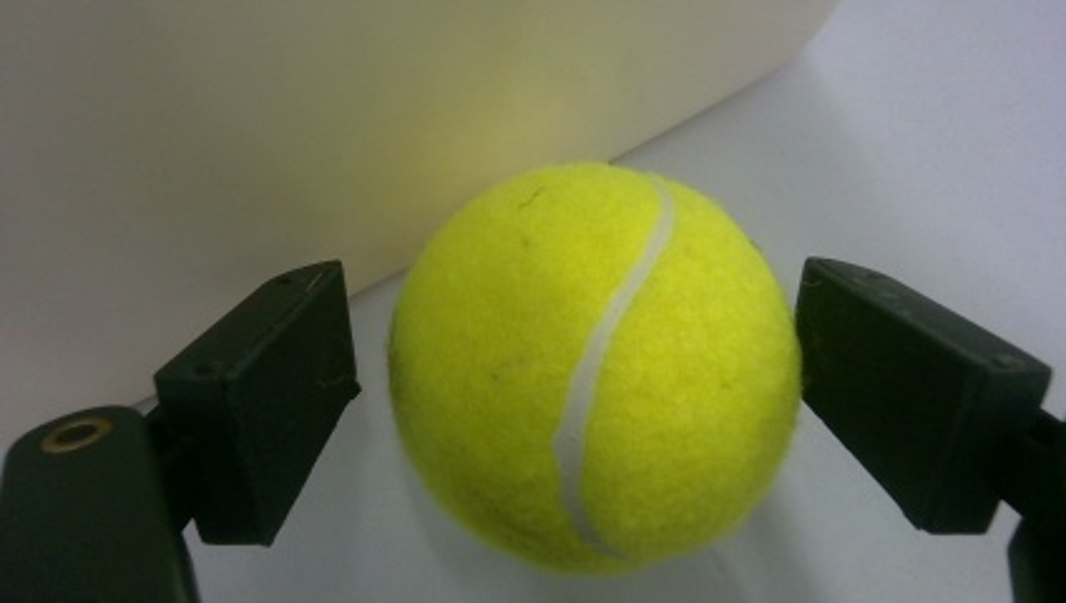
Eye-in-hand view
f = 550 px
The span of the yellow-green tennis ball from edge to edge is 6.2 cm.
